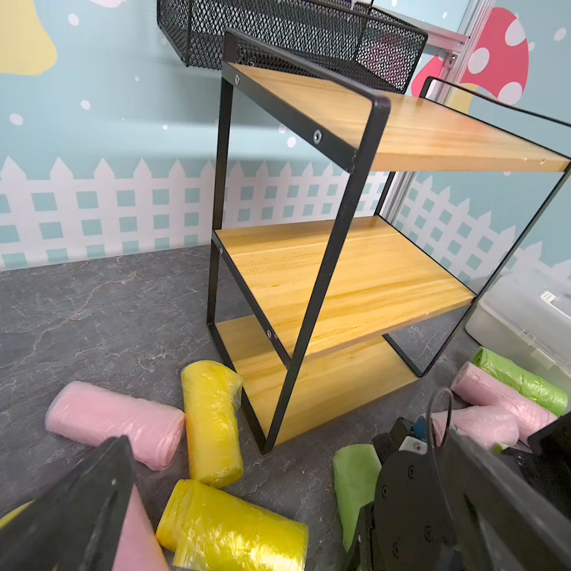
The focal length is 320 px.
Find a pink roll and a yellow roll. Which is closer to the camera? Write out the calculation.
Pink roll: pixel (92, 413), depth ≈ 33.9 cm
Yellow roll: pixel (212, 383), depth ≈ 38.9 cm
Comparison: 33.9 < 38.9
Closer to the camera: pink roll
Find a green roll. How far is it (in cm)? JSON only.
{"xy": [533, 387], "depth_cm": 50.2}
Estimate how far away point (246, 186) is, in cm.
69.2
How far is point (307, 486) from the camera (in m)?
0.368
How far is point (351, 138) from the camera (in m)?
0.182
